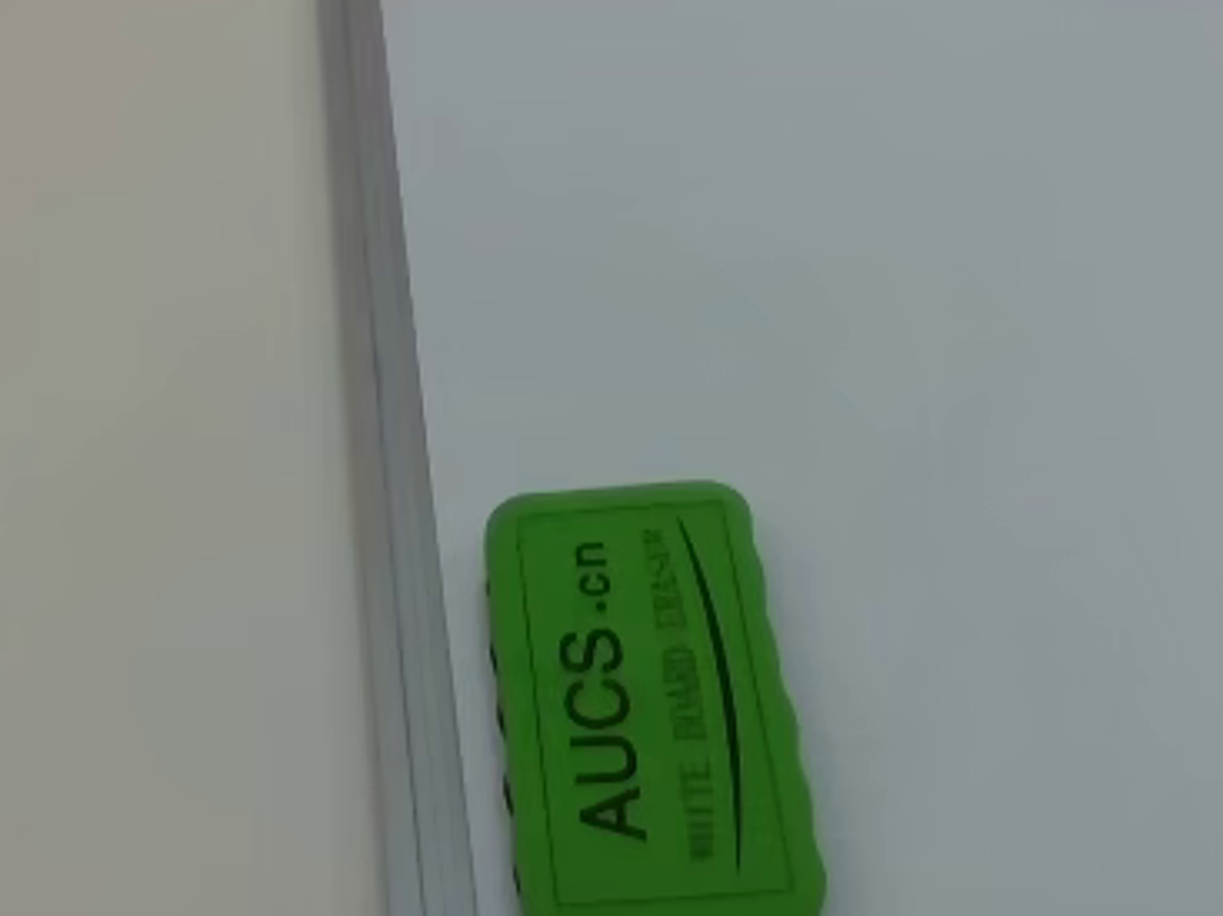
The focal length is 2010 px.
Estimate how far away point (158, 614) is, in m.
0.45
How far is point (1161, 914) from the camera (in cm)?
40.3
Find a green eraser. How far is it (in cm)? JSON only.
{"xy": [661, 741], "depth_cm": 40.1}
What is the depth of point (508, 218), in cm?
52.8
